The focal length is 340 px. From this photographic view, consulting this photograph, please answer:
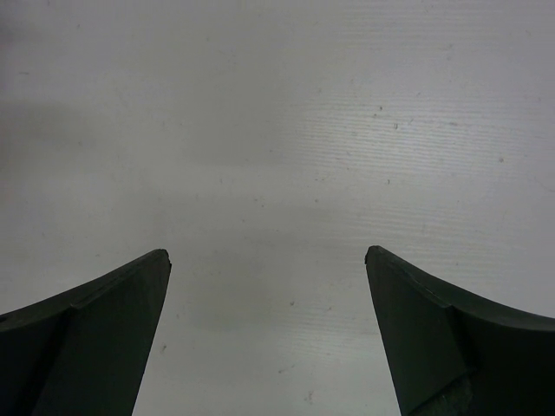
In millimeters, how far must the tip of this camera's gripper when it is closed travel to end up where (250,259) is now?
151

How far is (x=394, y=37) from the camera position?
268 millimetres

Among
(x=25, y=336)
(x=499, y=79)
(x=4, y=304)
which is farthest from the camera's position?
(x=4, y=304)

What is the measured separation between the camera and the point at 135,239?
30.8 centimetres

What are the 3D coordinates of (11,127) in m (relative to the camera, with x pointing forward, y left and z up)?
(0.312, 0.247, 0.076)

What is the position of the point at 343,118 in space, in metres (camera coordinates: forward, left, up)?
(0.278, -0.052, 0.075)

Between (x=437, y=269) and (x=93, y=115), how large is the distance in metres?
0.325

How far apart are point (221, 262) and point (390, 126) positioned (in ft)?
0.596

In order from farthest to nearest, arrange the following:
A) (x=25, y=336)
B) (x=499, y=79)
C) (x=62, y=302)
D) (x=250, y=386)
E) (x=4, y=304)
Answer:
(x=4, y=304)
(x=250, y=386)
(x=499, y=79)
(x=62, y=302)
(x=25, y=336)

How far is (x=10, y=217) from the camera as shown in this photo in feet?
1.051

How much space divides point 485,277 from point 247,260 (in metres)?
0.196

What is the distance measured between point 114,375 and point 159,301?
0.038m

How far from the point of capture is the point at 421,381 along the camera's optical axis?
0.303ft

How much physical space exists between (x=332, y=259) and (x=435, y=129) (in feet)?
0.438

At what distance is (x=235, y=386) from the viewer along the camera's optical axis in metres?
0.309

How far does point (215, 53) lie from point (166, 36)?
45 millimetres

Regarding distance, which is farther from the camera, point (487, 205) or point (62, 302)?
point (487, 205)

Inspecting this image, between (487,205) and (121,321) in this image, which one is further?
(487,205)

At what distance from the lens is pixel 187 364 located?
312mm

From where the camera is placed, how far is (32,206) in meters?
0.317

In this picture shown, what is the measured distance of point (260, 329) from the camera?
302 mm

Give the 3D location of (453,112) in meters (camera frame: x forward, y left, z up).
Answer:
(0.268, -0.138, 0.078)

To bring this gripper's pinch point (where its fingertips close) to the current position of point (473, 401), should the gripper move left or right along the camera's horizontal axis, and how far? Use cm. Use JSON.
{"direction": "right", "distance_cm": 4.6}

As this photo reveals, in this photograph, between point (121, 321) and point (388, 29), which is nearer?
point (121, 321)

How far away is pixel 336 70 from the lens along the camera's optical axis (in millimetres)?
276

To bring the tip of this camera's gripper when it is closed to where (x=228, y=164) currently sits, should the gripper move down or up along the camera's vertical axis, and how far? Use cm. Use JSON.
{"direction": "up", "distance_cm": 5.9}

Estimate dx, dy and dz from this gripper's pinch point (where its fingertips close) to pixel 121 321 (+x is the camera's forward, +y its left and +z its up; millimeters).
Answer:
(-45, 43, -15)
